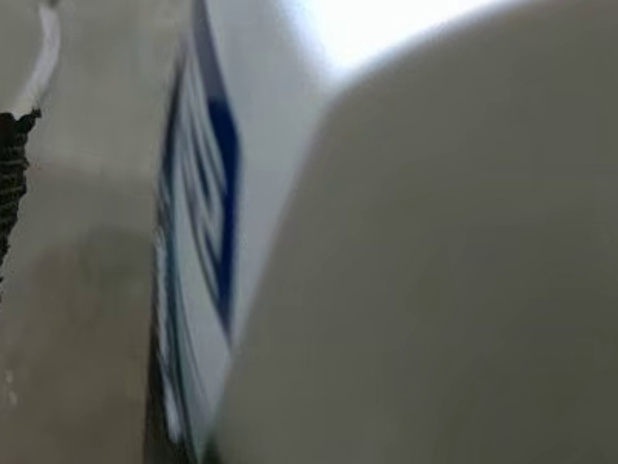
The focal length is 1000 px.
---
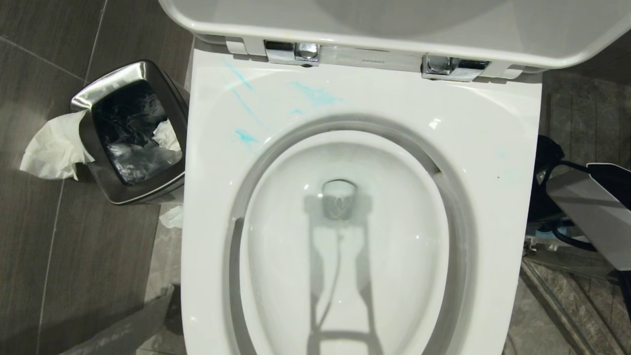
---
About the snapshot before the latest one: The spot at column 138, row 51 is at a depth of 35.5 cm.
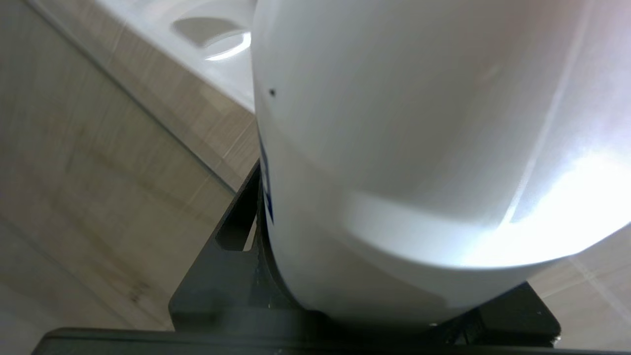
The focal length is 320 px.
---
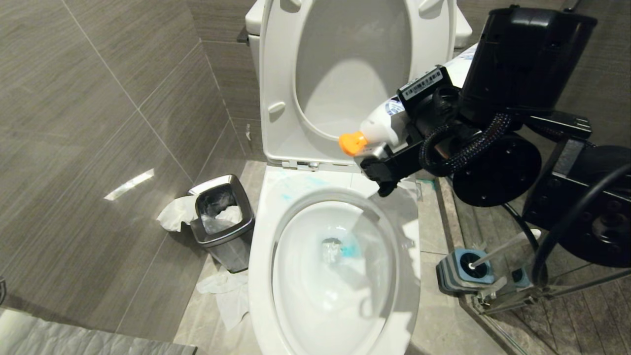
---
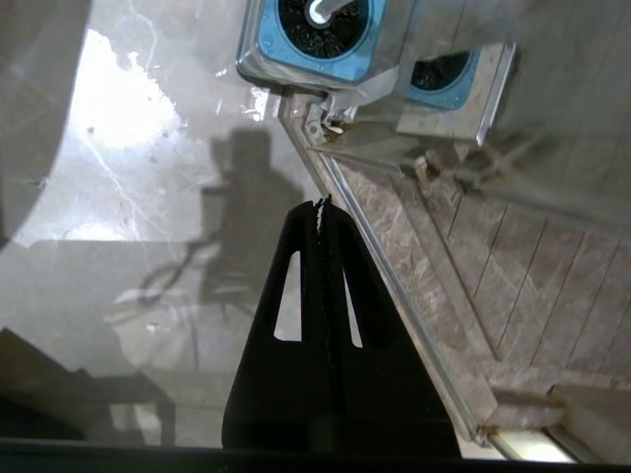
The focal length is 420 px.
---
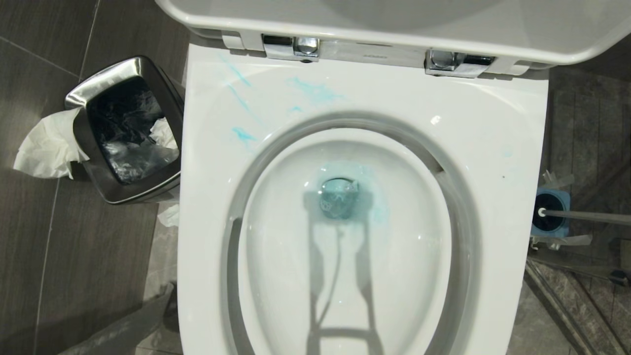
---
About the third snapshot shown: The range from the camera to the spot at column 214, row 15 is 23.5 cm.
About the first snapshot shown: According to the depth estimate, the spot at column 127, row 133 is 33.7 cm from the camera.
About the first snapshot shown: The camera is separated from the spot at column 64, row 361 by 28.8 cm.
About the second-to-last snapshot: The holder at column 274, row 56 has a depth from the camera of 33.6 cm.
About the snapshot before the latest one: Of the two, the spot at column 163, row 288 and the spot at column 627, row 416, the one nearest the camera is the spot at column 163, row 288.
